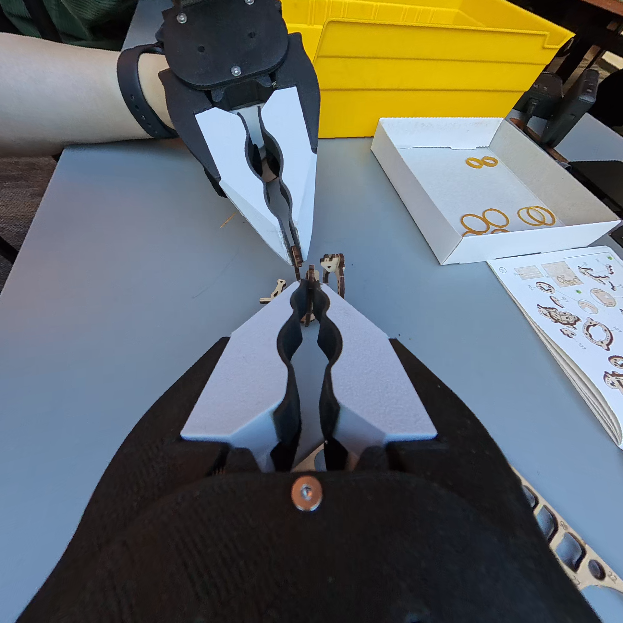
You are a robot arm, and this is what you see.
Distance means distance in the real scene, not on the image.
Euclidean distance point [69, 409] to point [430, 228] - 289 millimeters
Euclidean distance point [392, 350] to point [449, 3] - 575 millimeters
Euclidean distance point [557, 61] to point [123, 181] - 2939 millimeters
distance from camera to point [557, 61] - 1817 millimeters
